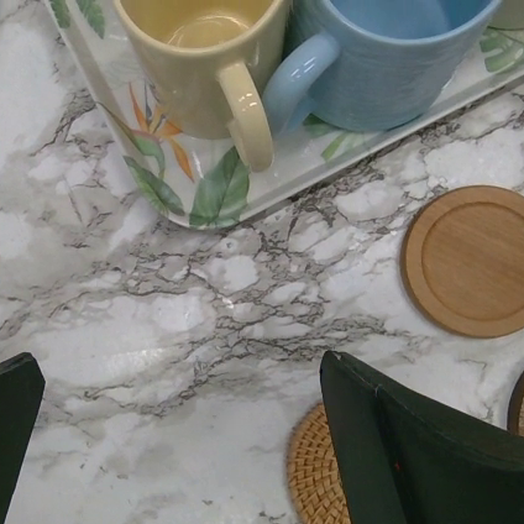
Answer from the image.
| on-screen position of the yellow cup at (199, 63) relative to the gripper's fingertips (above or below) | Above. |
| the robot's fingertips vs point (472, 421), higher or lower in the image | Higher. |
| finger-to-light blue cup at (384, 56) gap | 17.2 cm. |
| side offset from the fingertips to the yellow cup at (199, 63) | Right by 0.7 cm. |
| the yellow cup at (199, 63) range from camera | 21.4 cm. |
